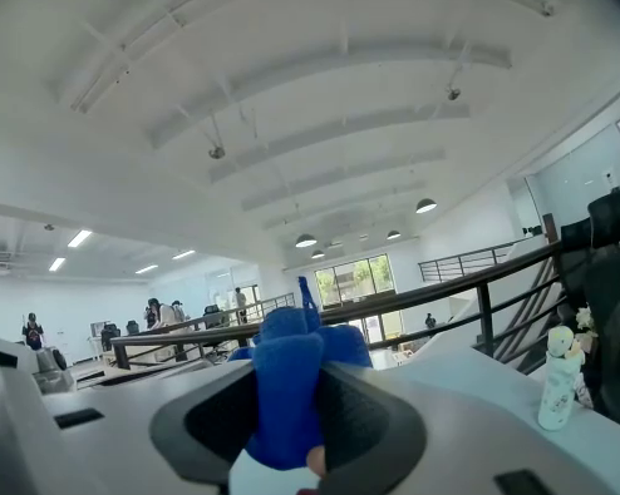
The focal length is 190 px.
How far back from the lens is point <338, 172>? 462cm
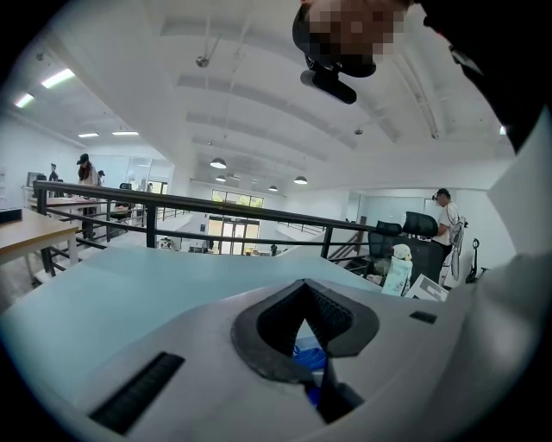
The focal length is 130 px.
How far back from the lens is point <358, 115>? 246cm
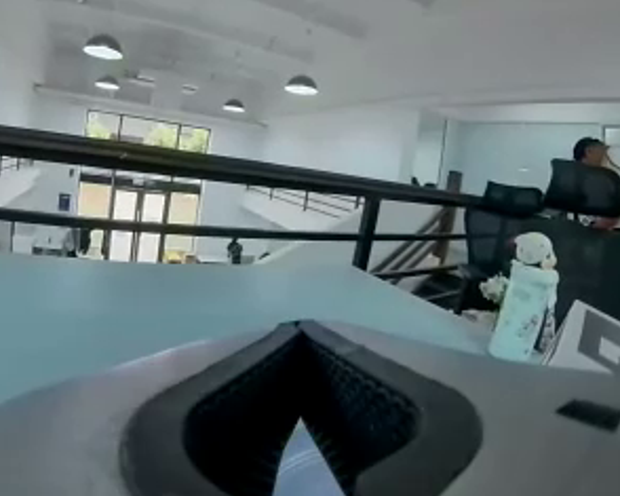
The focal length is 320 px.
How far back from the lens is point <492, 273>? 170cm
